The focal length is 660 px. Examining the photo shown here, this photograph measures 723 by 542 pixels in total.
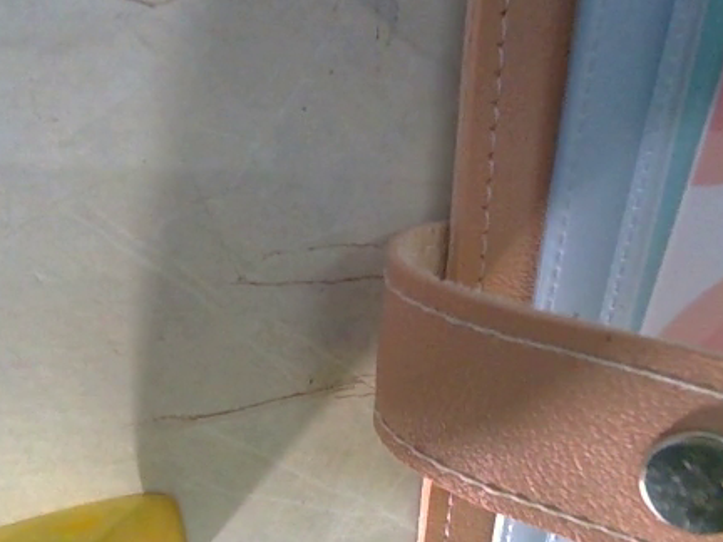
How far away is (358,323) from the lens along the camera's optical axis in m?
0.082

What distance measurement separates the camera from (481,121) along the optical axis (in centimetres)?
6.9

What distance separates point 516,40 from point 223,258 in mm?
40

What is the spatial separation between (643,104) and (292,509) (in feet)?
0.225

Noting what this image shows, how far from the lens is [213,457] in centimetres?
8.7

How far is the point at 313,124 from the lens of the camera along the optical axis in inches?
2.83

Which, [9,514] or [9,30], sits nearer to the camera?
[9,30]

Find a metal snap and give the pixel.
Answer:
[702, 482]

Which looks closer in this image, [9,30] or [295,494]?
[9,30]

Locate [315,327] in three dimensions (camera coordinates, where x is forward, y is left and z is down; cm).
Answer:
(8.2, 0.6, 0.7)

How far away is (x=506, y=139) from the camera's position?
0.227 ft

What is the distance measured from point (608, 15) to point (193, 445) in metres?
0.070

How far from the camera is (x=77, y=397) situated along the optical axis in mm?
81

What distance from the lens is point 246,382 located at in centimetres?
8.3

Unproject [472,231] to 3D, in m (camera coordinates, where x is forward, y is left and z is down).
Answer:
(0.073, -0.012, -0.004)

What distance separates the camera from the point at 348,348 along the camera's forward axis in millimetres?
83

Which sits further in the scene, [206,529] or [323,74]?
[206,529]

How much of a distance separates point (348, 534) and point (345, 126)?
5.9 centimetres
